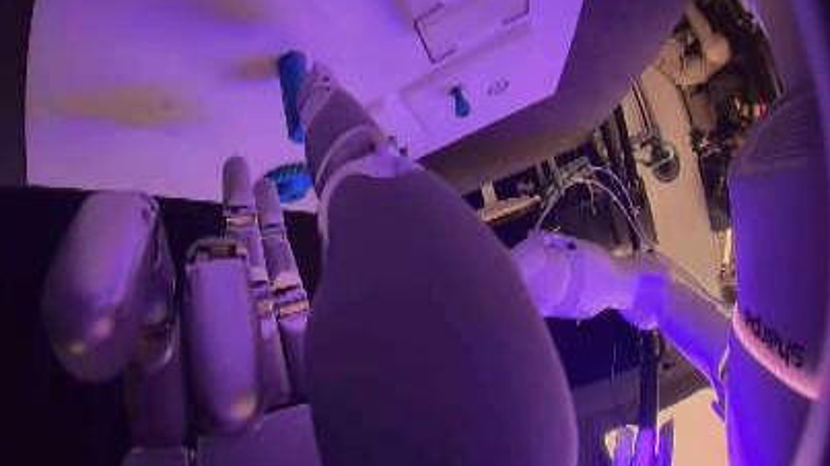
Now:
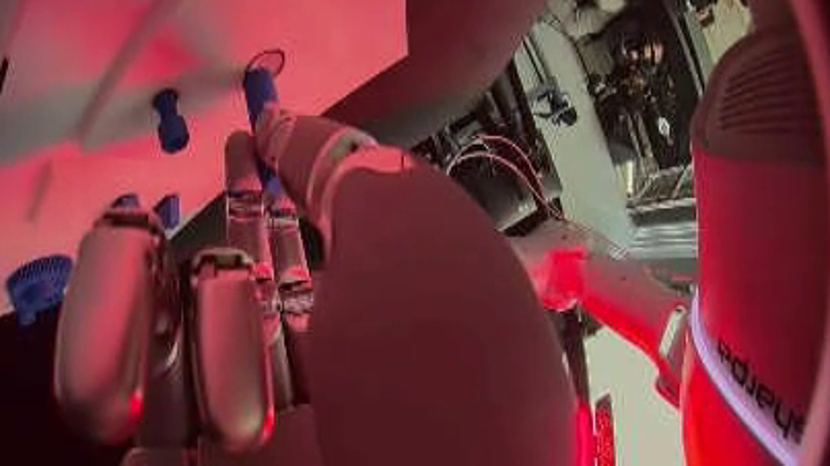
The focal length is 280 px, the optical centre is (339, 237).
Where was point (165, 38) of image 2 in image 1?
[477, 59]
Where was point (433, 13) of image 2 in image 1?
[574, 69]
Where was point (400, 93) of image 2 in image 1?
[540, 117]
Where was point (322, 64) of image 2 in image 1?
[514, 90]
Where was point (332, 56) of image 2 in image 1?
[520, 86]
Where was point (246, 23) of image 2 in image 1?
[502, 63]
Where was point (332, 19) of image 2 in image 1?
[529, 67]
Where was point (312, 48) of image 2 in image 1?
[515, 80]
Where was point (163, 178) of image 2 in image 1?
[410, 132]
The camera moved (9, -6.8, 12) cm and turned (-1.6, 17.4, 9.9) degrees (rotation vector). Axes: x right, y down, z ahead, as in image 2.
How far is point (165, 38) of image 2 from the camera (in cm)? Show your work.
Match in image 1: (477, 59)
Lens distortion: too large to triangulate
Estimated depth ~ 8.1 cm
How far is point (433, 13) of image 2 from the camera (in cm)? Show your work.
Match in image 1: (574, 69)
Lens distortion: too large to triangulate
Estimated depth ~ 17.4 cm
